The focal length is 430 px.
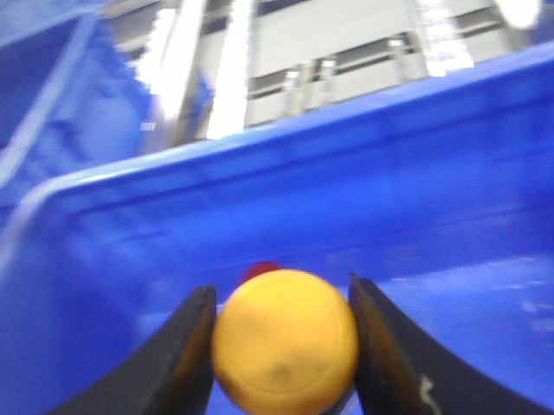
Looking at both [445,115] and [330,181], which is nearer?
[445,115]

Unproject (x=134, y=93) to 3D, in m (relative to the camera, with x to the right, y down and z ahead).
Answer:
(-0.203, -0.151, 0.622)

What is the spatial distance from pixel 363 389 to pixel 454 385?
0.039 m

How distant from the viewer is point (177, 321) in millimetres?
92

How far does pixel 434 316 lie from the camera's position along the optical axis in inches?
13.53

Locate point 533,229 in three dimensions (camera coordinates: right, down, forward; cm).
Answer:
(21.3, 2.6, 35.3)

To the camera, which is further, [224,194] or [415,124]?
[224,194]

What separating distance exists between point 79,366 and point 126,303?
8.0 cm

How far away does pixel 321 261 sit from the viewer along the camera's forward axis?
1.320 feet

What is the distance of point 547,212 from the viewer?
0.355 metres

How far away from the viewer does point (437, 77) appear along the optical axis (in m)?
0.272

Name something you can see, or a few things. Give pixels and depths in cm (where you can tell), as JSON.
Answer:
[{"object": "yellow button", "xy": [284, 341], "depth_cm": 10.4}, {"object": "blue box", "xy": [433, 173], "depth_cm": 32.4}, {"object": "dark red button", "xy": [262, 270]}]

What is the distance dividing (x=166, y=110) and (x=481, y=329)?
20.11 inches

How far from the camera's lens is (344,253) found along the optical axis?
1.309 feet

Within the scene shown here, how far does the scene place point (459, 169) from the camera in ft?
1.054

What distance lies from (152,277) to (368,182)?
9.90 inches

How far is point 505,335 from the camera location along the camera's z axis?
31.9cm

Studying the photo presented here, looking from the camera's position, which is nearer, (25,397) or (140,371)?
(140,371)
